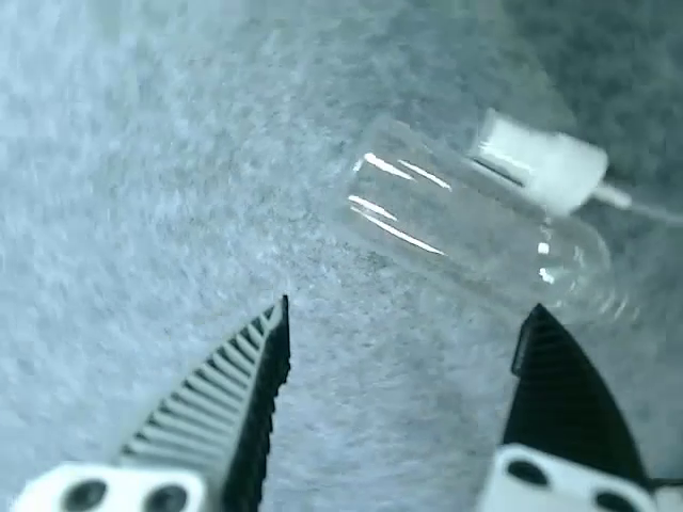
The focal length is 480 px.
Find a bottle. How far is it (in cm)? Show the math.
Pixel: (418, 203)
Endpoints: (352, 168), (625, 314)
Size in pixels = sqrt((625 - 352)^2 + (314 - 168)^2) = 310 px
Physical size ≈ 12.3 cm
Depth = focal length * physical size / size in pixels = 480 * 12.3 / 310 = 19.0 cm
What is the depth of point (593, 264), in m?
0.186
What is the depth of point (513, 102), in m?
0.167
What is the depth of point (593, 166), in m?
0.167
